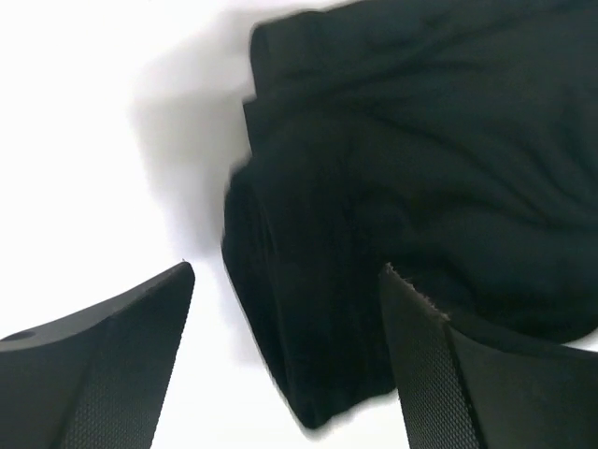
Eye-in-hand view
Please determine how far apart the spot at (62, 150) and the shorts at pixel (392, 168) are. (Unit: cm) -> Close to 16.9 centimeters.
Which object lies further away from the lens, the spot at (371, 196) or the spot at (152, 78)? -> The spot at (371, 196), it's more distant.
Camera distance of the shorts at pixel (392, 168) (cm)? -> 20.7 centimeters or so.
The spot at (62, 150) or the spot at (505, 93), farther from camera? -> It's the spot at (505, 93).
